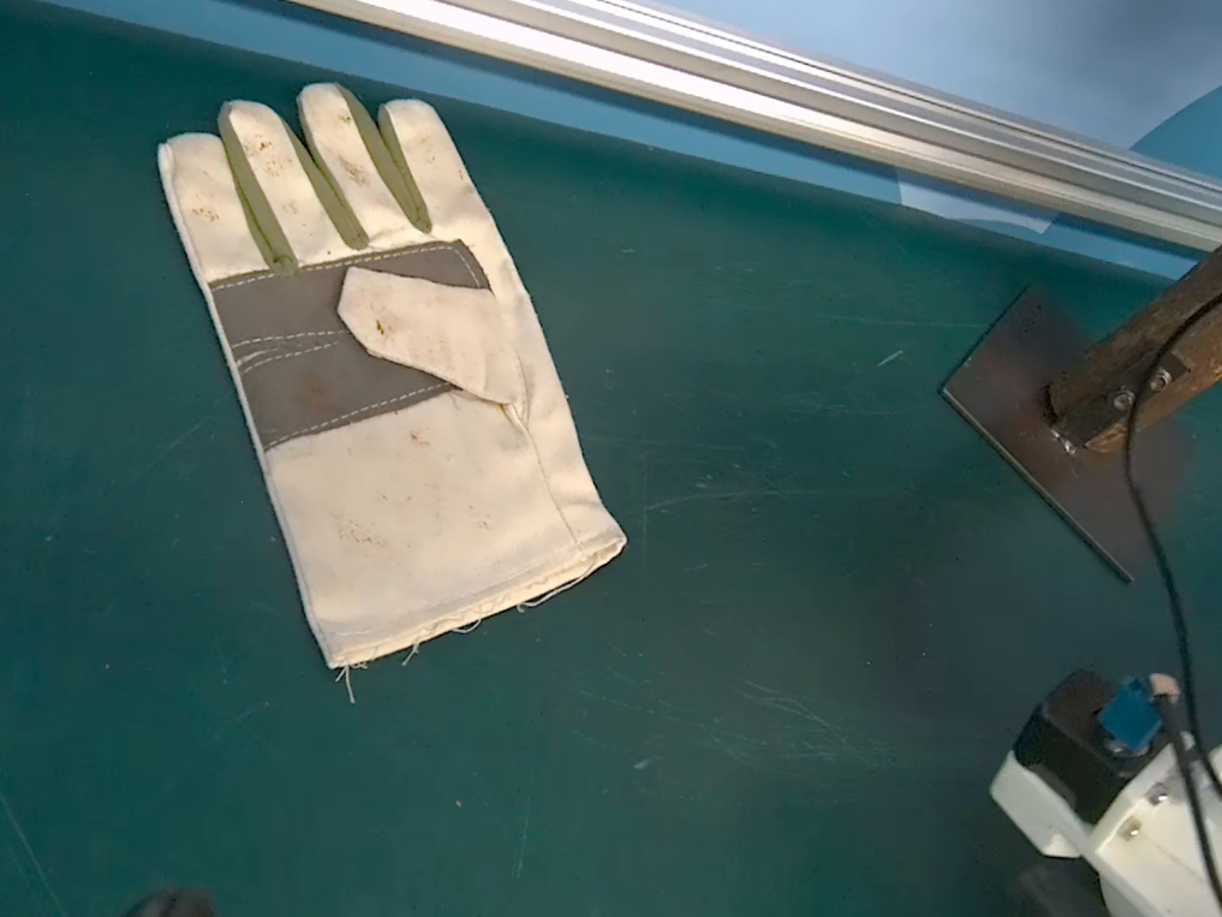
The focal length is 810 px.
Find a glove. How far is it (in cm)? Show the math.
Location: (439, 507)
Endpoints: (296, 138), (481, 618)
Span in the image = √((481 − 296)² + (618 − 138)²) = 514 px
Physical span ≈ 22.1 cm
Distance = focal length × physical span ÷ span in the image = 810 × 22.1 ÷ 514 = 34.8 cm
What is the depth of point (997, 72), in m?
0.446
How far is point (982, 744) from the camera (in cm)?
35.3
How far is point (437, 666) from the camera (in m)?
0.293
